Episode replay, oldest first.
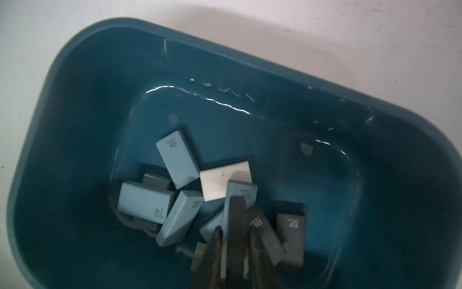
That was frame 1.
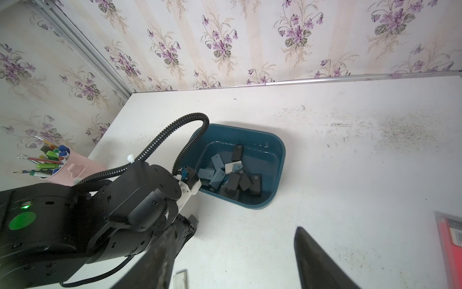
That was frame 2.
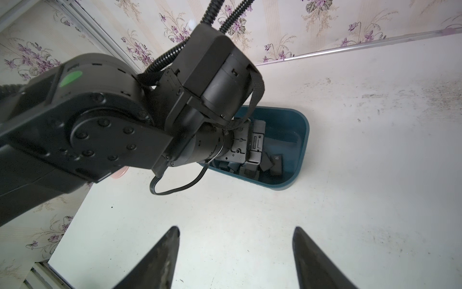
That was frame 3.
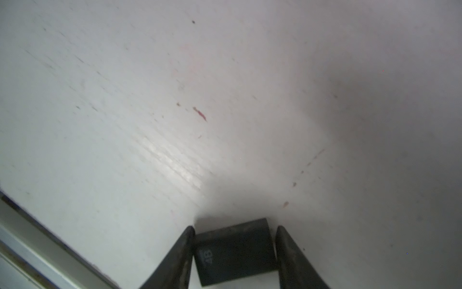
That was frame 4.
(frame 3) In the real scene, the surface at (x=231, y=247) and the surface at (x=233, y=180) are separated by 13 centimetres, point to point.
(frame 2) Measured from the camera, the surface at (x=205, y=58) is 58 centimetres away.
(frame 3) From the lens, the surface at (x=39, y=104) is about 10 centimetres away.
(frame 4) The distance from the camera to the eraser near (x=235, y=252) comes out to 8 centimetres.
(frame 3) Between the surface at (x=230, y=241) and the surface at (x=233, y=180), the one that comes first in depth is the surface at (x=230, y=241).
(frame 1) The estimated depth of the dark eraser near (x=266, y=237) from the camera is 12 centimetres.
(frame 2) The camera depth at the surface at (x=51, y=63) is 56 centimetres.
